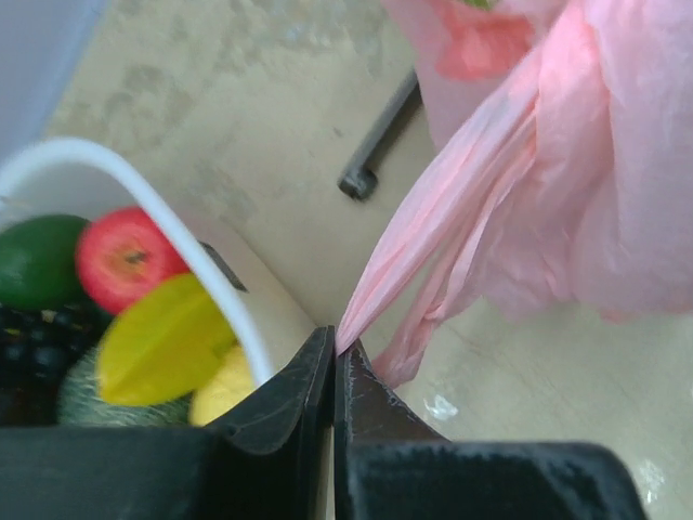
pixel (x=328, y=148) vs pixel (x=580, y=48), which is further away
(A) pixel (x=328, y=148) (B) pixel (x=580, y=48)
(A) pixel (x=328, y=148)
how far away is pixel (x=580, y=48) from pixel (x=399, y=419)
(A) 18.8 cm (B) 11.0 cm
(B) 11.0 cm
I'd like to know which is nearer the camera: pixel (x=350, y=150) or pixel (x=220, y=80).
(A) pixel (x=220, y=80) (B) pixel (x=350, y=150)
(B) pixel (x=350, y=150)
Okay, pixel (x=185, y=129) versus pixel (x=399, y=419): which one's closer to the camera?
(A) pixel (x=399, y=419) (B) pixel (x=185, y=129)
(A) pixel (x=399, y=419)
Can you tell how far pixel (x=494, y=349) is from the camera?
(A) 3.6 cm (B) 32.4 cm (C) 7.5 cm (D) 15.6 cm
(B) 32.4 cm
